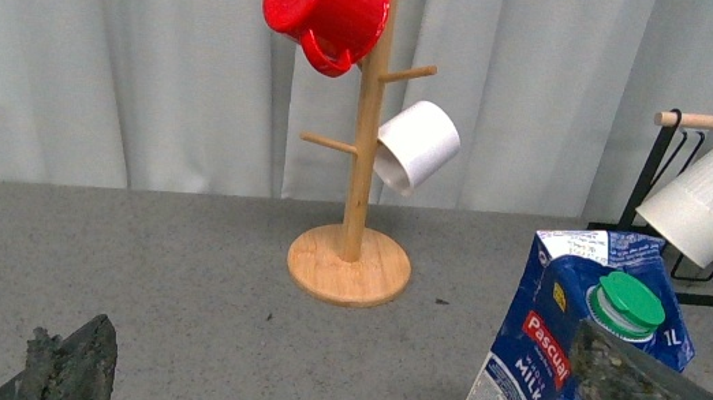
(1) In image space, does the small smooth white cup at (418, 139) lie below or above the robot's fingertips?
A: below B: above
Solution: B
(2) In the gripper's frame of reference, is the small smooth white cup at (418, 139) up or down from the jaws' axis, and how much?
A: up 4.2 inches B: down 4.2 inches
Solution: B
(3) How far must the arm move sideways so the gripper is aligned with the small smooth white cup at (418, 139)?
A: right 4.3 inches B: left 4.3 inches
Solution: A
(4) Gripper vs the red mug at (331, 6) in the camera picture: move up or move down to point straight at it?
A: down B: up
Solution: B
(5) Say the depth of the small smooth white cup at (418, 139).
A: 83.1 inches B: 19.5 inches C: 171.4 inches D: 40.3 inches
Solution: B
